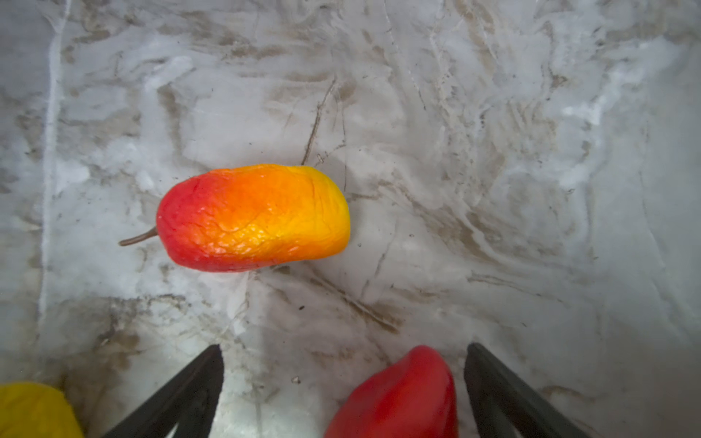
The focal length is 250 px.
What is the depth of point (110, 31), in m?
0.15
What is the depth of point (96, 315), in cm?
11.8
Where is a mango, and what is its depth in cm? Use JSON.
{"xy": [249, 218], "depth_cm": 9.4}
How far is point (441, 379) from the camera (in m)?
0.10
